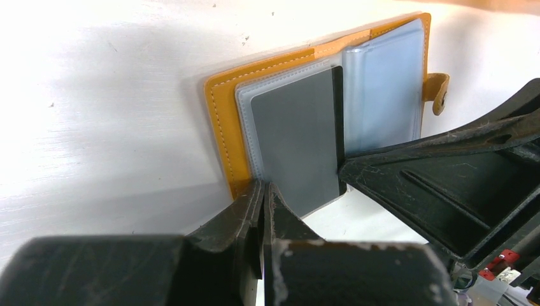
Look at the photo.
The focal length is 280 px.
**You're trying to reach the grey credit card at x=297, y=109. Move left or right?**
right

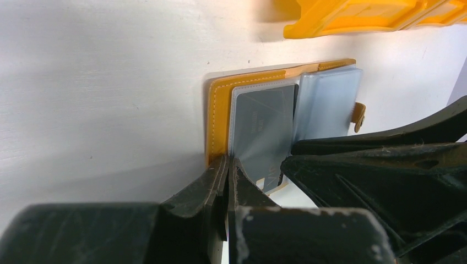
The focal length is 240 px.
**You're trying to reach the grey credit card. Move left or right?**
right

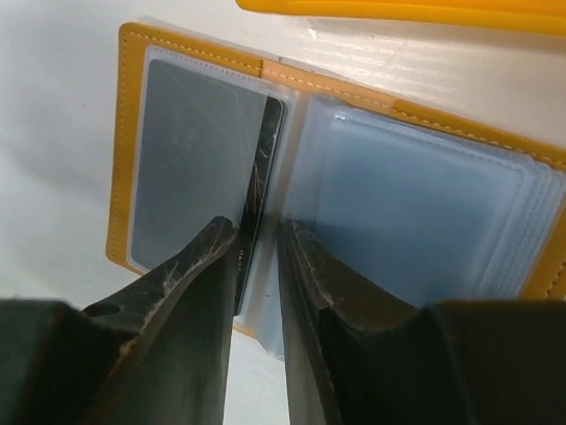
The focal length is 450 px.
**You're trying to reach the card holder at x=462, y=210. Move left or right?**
right

